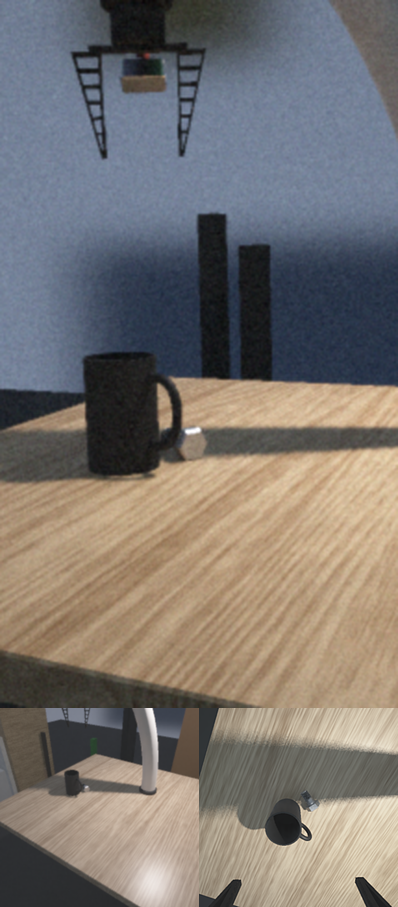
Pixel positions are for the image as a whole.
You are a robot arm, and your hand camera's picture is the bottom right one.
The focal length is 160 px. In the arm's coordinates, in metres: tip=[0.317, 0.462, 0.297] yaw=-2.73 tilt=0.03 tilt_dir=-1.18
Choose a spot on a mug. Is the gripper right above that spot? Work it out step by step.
Mug: pixel (286, 823)
Where the gripper would land: (297, 792)
Gap right in the image ≈ -0.031 m
Gap up in the image ≈ -0.083 m
Image right, in the arm's axes = (cos(yaw), sin(yaw)) = (cos(-2.73), sin(-2.73)) = (-0.916, -0.400)
Image up, in the arm's axes = (-sin(yaw), cos(yaw)) = (0.400, -0.916)
Move = gap right × image right + gap up × image up = -0.031 × (-0.916, -0.400) + (-0.083) × (0.400, -0.916) = (-0.005, 0.088) m
Target = tip + move = (0.317, 0.462) + (-0.005, 0.088) = (0.312, 0.550) m
Distance to move = √((-0.005)² + 0.088²) = 0.088 m
Lined up (within 0.02 m)? 0.088 ≥ 0.02, so no
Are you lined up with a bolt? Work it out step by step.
Bolt: pixel (310, 801)
Where the gripper would land: (297, 792)
Gap right in the image ≈ 0.030 m
Gap up in the image ≈ -0.018 m
Image right, in the arm's axes = (cos(yaw), sin(yaw)) = (cos(-2.73), sin(-2.73)) = (-0.916, -0.400)
Image up, in the arm's axes = (-sin(yaw), cos(yaw)) = (0.400, -0.916)
Move = gap right × image right + gap up × image up = 0.030 × (-0.916, -0.400) + (-0.018) × (0.400, -0.916) = (-0.035, 0.004) m
Target = tip + move = (0.317, 0.462) + (-0.035, 0.004) = (0.282, 0.466) m
Distance to move = √((-0.035)² + 0.004²) = 0.035 m
Lined up (within 0.02 m)? 0.035 ≥ 0.02, so no
